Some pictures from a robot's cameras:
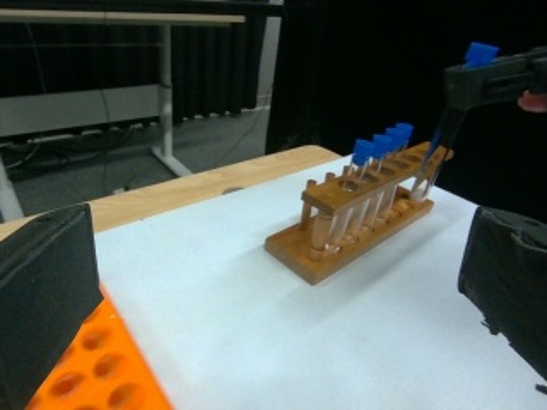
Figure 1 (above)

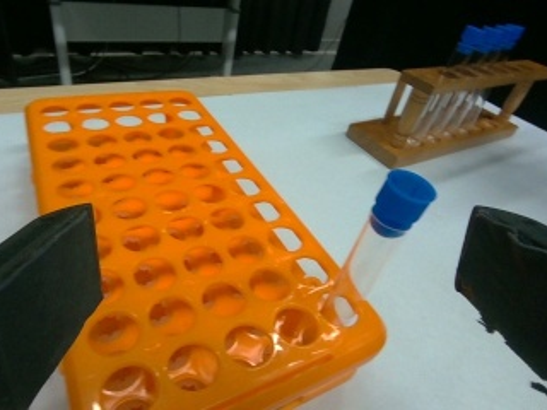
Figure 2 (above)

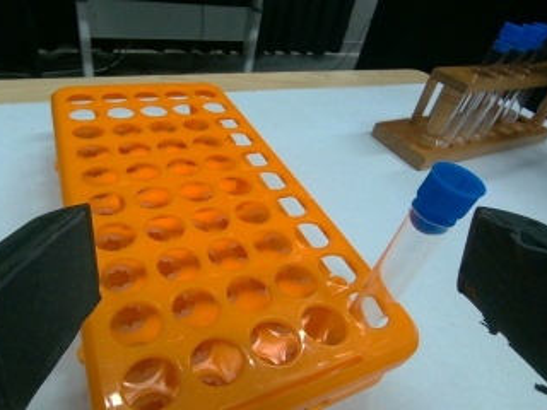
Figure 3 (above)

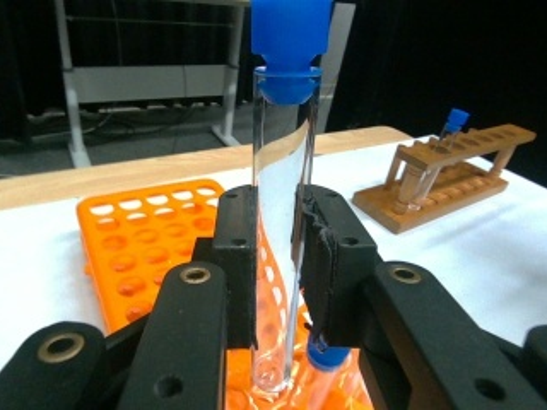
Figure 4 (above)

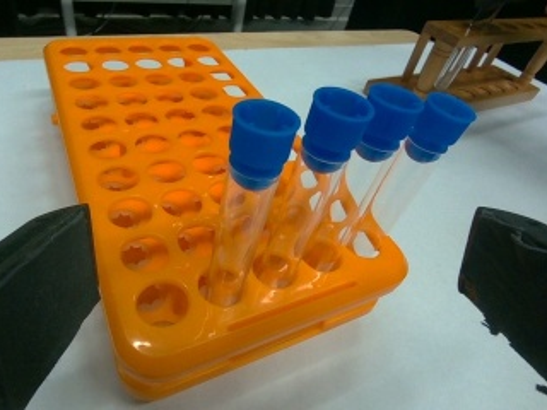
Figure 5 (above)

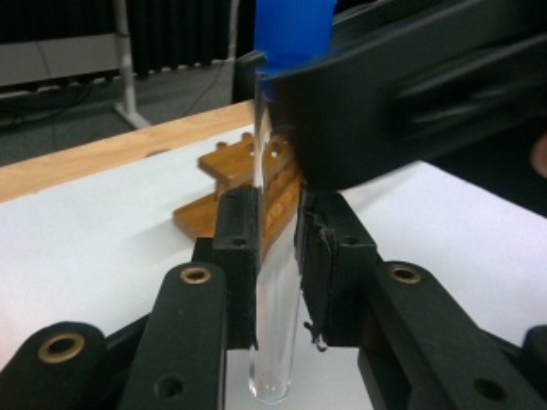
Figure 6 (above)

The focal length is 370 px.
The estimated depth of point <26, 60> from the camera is 1.387 m.
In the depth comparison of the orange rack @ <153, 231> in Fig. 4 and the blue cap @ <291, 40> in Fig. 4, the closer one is the blue cap.
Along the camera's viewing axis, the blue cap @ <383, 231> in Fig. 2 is 0.131 m out.
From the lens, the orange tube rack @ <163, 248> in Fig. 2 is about 0.169 m away.
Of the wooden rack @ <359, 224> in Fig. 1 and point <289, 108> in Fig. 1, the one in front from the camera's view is the wooden rack @ <359, 224> in Fig. 1.
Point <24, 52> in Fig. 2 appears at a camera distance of 1.750 m.
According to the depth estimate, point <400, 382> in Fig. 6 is 0.067 m from the camera.
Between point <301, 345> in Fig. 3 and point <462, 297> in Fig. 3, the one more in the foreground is point <301, 345> in Fig. 3.
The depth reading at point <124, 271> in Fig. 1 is 0.329 m.
